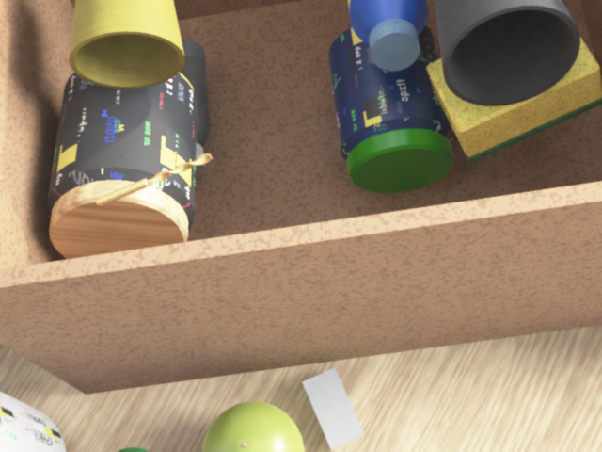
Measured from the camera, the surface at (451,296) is 20.2 inches away.
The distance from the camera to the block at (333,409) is 23.5 inches.
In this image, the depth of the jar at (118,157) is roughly 21.1 inches.
